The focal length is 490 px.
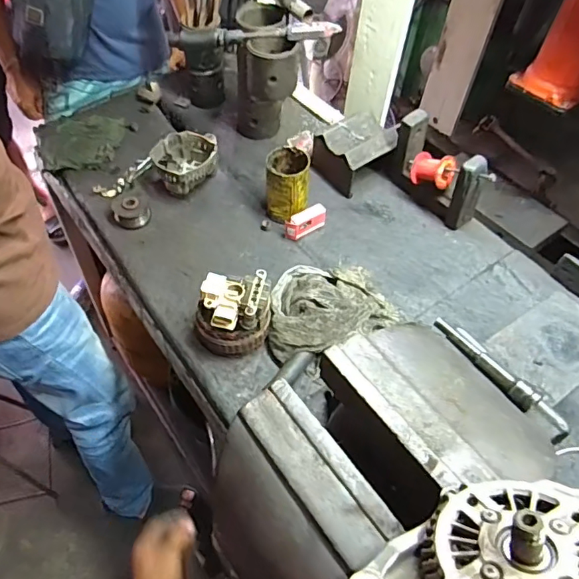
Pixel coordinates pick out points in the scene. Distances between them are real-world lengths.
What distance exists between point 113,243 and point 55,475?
90.5 cm

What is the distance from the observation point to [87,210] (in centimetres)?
96.2

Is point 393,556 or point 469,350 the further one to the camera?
point 469,350

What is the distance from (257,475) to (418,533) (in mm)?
125

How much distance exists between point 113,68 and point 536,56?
3.095 feet

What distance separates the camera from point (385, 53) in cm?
111.1

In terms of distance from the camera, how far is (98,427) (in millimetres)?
1013

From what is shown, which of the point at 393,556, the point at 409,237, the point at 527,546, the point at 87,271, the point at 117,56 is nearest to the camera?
the point at 527,546

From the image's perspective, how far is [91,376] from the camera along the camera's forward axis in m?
0.917

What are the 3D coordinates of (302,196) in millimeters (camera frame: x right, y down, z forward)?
(15, -158, 884)

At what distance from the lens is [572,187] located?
2.285 metres

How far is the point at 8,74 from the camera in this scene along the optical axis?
1215 mm

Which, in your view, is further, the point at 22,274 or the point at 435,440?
the point at 22,274

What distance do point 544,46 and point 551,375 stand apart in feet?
2.244

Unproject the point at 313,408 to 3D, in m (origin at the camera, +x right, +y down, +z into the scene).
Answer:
(0.029, 0.176, 0.709)

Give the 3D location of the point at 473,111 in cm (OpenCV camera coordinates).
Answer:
(58.5, -57.0, 170.8)

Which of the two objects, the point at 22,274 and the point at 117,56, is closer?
the point at 22,274

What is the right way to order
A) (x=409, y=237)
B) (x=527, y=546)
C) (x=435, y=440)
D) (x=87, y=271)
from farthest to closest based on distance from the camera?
(x=87, y=271) → (x=409, y=237) → (x=435, y=440) → (x=527, y=546)

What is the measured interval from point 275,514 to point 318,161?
73.7 centimetres

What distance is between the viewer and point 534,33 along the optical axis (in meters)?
1.032

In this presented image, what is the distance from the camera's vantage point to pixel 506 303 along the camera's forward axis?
85.5 centimetres

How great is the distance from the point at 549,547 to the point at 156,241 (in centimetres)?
76.8

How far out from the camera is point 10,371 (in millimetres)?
795
